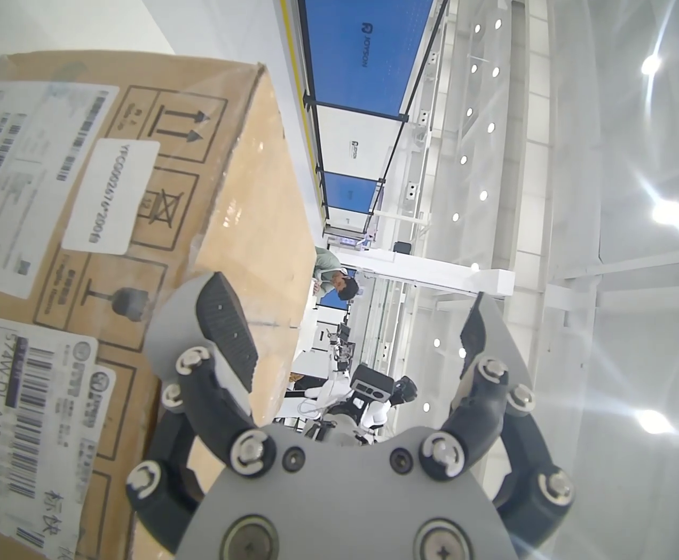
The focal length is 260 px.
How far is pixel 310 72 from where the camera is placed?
238.5 cm

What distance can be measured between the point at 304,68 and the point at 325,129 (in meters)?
0.72

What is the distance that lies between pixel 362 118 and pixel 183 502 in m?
3.32

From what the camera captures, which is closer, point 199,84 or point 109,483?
point 109,483

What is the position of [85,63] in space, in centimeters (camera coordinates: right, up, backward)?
(-12.0, 10.1, -10.8)

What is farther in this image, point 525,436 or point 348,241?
point 348,241

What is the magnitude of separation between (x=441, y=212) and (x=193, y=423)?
7474 mm

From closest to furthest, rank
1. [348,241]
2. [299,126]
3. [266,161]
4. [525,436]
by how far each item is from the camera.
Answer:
1. [525,436]
2. [266,161]
3. [299,126]
4. [348,241]

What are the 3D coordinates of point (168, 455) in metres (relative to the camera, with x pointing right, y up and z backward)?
(-0.048, -0.049, -0.069)

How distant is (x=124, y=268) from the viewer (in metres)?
0.09

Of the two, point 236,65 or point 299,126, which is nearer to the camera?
point 236,65

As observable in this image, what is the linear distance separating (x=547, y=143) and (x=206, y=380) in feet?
21.97

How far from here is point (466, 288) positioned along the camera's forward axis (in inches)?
210.94

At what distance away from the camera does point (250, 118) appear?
0.11m

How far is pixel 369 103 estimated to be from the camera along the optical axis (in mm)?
2586

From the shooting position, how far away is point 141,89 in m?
0.11

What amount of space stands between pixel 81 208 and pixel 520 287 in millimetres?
5819

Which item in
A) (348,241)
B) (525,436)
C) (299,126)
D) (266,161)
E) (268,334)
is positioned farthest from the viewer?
(348,241)

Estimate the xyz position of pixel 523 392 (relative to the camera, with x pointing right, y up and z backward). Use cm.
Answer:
(5.7, -3.5, -7.6)

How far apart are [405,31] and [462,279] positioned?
14.998ft

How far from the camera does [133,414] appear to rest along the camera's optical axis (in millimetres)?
86

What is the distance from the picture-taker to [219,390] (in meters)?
0.07

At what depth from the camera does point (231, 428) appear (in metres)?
0.07
